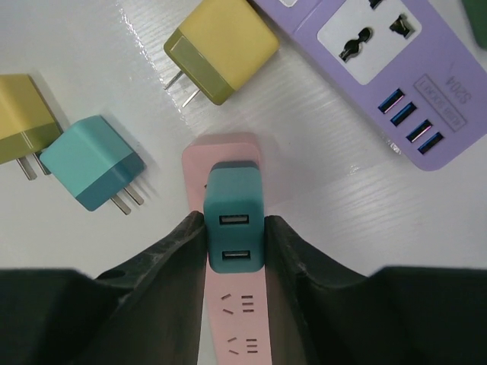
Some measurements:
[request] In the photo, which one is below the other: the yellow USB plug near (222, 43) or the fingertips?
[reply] The fingertips
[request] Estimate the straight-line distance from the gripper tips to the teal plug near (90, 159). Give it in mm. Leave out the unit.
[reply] 94
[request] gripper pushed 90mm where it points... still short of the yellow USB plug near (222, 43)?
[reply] No
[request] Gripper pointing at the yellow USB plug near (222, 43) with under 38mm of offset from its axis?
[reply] No
